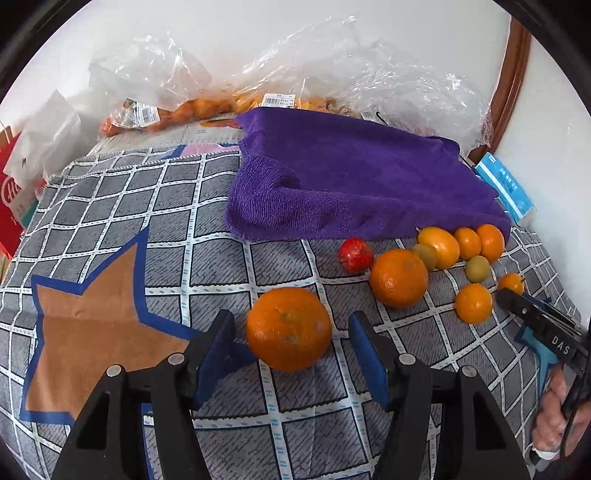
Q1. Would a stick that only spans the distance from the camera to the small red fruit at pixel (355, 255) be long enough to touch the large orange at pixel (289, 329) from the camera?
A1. yes

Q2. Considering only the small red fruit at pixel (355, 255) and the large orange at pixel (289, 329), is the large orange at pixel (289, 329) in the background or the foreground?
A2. the foreground

